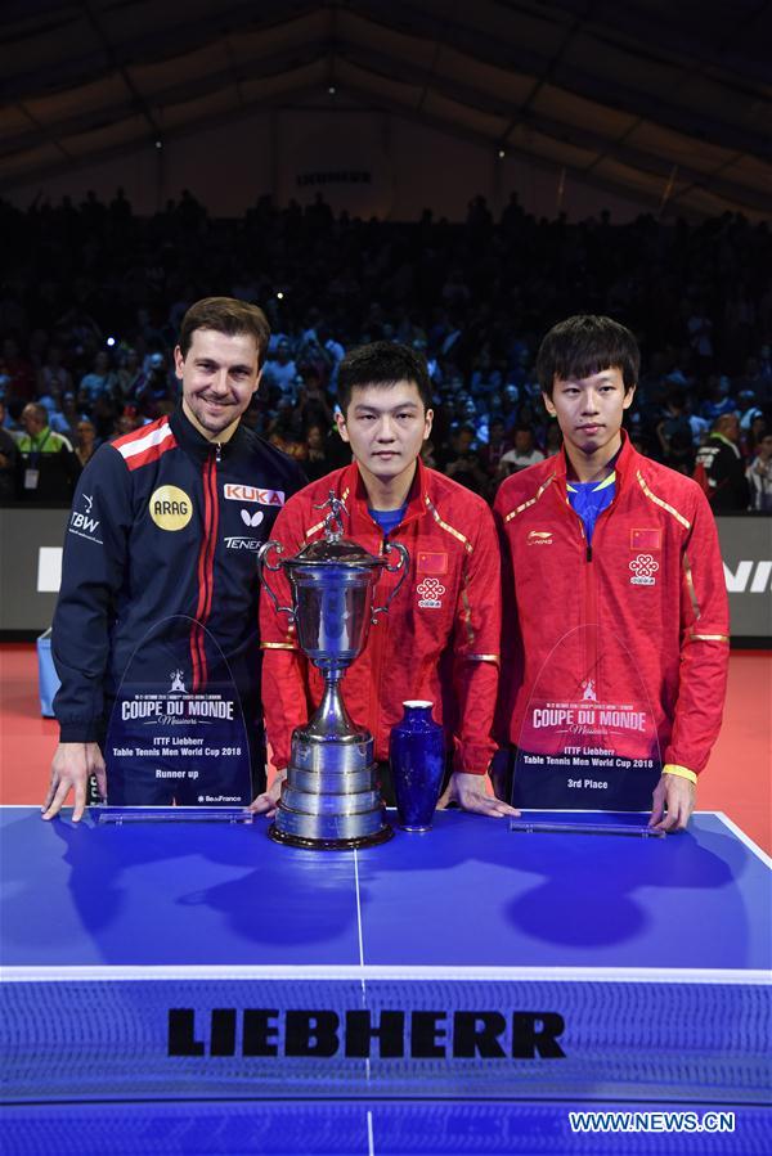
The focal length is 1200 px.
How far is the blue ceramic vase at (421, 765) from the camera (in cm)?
221.9
